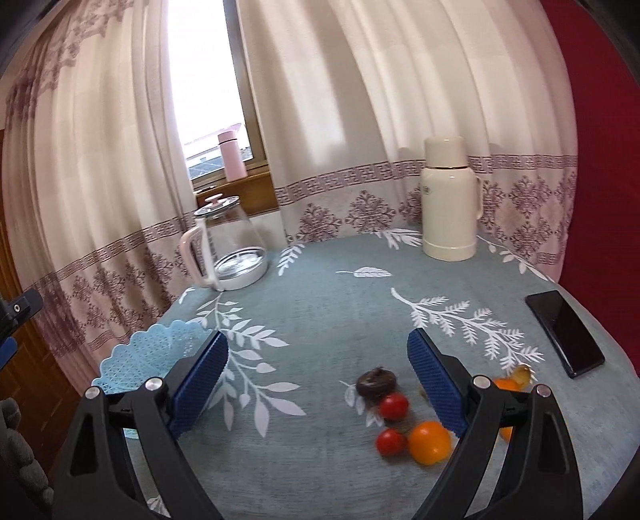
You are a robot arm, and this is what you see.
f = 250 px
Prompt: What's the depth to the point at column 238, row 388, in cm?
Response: 27.5 cm.

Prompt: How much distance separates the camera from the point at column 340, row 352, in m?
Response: Depth: 0.304 m.

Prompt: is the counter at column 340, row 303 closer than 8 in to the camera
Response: Nope

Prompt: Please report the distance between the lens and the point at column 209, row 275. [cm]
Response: Around 51.0 cm.

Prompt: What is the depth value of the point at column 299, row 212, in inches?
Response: Estimated at 26.1 in.

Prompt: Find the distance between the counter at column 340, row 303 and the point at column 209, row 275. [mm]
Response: ~302 mm

